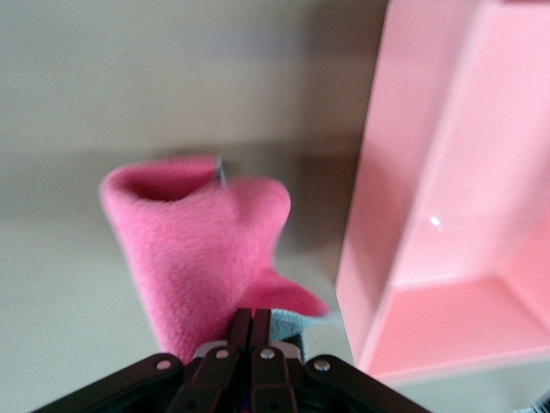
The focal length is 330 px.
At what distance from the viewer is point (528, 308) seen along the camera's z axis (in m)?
0.38

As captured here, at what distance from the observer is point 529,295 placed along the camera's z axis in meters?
0.38

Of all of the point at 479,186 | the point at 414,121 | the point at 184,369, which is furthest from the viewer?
the point at 479,186

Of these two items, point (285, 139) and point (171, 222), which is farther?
point (285, 139)

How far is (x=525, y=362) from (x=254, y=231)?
679 millimetres

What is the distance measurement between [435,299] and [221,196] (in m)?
0.30

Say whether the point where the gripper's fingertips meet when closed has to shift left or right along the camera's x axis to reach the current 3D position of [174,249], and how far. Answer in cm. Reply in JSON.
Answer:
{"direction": "left", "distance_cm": 4.4}

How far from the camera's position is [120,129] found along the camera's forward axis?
23.4 centimetres

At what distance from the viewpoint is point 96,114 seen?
0.737ft

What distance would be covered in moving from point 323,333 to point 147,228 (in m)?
0.32

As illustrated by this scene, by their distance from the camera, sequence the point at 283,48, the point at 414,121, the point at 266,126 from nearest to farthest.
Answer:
the point at 414,121, the point at 283,48, the point at 266,126

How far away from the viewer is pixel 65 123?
0.22 meters

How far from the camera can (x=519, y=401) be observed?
0.73 m

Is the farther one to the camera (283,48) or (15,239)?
(15,239)

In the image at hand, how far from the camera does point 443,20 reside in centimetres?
15.8

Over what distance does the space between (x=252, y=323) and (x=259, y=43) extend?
0.17 metres

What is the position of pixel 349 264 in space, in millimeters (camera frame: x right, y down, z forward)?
(69, 54, 319)

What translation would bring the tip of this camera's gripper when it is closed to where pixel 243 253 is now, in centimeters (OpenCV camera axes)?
(-0.8, -3.4, 2.2)

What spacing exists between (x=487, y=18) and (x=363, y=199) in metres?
0.15

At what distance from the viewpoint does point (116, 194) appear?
0.21 metres

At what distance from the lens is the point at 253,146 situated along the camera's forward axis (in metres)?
0.26

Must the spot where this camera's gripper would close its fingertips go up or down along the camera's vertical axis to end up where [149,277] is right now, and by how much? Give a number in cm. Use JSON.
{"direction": "up", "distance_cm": 2.4}

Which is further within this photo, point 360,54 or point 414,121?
point 360,54

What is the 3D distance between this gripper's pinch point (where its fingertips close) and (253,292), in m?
0.02

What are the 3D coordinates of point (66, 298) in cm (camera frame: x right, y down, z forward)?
(-20.3, 8.8, 31.8)

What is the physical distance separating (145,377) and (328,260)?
265 mm

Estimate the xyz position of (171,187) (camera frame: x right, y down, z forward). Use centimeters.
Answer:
(-7.8, -1.5, 24.5)
